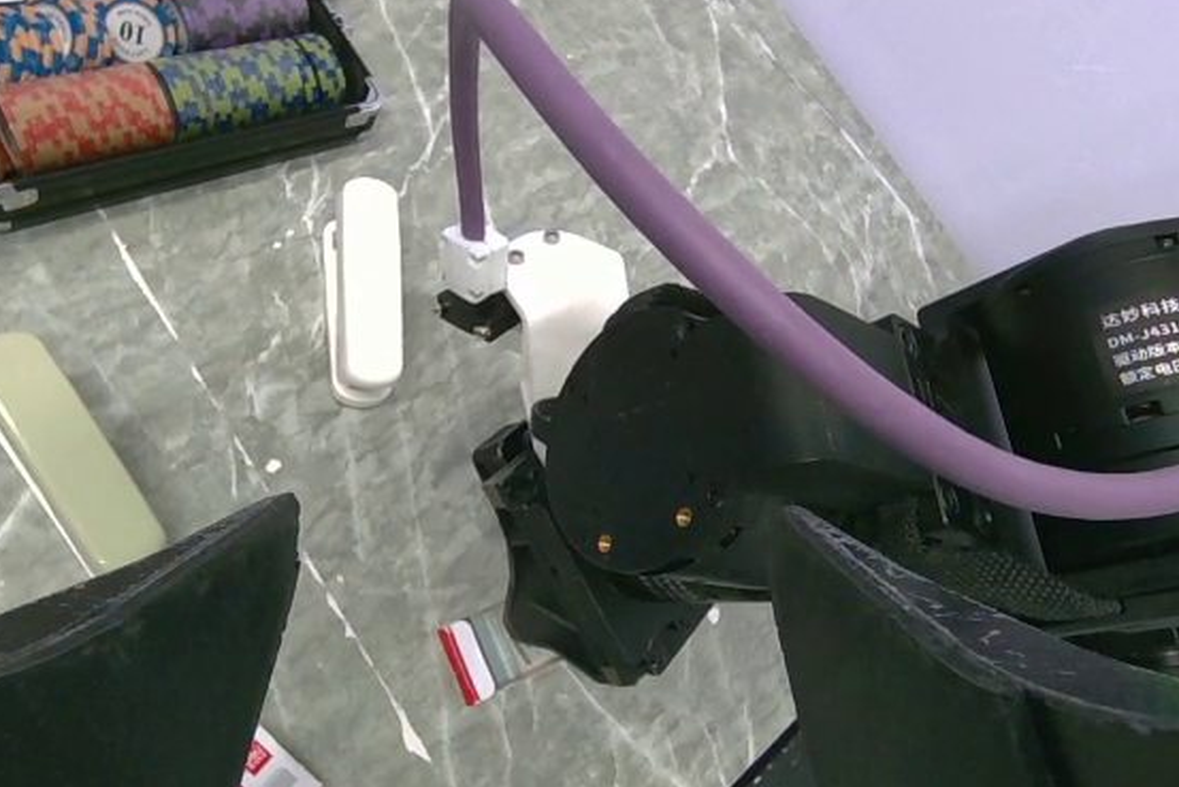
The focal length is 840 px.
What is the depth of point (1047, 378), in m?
0.180
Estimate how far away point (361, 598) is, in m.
0.382
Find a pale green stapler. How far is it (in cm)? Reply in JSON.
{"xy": [67, 448], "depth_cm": 31.3}
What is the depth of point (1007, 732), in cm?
6.8
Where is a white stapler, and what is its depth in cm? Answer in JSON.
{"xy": [365, 288], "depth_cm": 39.4}
